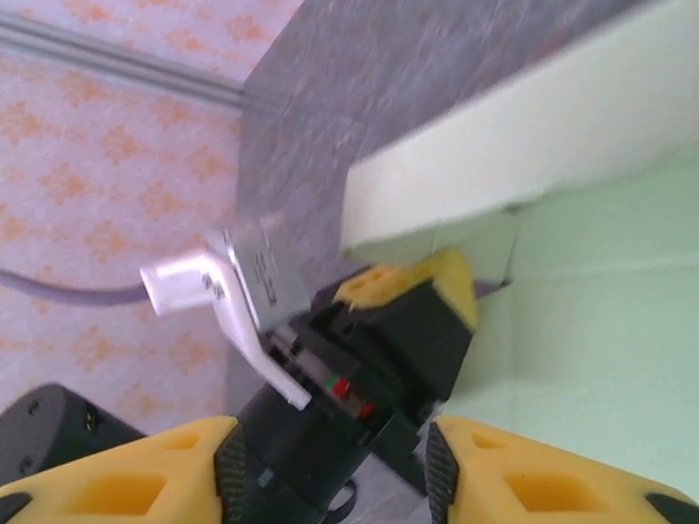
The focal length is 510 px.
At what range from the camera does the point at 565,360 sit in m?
0.239

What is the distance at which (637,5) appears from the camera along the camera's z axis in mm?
226

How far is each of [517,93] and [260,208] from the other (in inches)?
19.68

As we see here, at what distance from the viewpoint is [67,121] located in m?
0.668

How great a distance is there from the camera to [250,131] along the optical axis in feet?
2.261

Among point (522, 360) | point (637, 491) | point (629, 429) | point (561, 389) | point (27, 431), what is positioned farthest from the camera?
point (522, 360)

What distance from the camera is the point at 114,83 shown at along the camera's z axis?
0.708 m

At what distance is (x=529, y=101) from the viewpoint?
0.448 feet

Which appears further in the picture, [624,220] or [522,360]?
[522,360]

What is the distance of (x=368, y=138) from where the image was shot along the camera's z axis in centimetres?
41.4

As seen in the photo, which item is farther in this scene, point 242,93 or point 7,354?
point 242,93

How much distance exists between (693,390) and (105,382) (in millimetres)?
644

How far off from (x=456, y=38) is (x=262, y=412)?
0.266 meters

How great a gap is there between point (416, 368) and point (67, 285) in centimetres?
57.4

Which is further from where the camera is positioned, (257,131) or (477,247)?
(257,131)

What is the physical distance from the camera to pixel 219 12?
621 millimetres

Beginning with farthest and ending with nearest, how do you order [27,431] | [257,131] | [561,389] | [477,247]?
[257,131] → [477,247] → [561,389] → [27,431]

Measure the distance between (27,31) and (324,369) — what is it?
2.261 feet

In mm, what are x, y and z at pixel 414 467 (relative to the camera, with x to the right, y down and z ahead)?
(25, 81, 201)

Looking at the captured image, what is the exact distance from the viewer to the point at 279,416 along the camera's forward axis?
0.210m

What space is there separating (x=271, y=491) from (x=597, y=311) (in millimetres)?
159

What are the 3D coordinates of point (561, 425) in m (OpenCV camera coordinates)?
(0.097, 0.075, 0.236)

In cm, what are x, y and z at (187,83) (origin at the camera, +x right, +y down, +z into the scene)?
(-24.3, -27.0, 74.4)
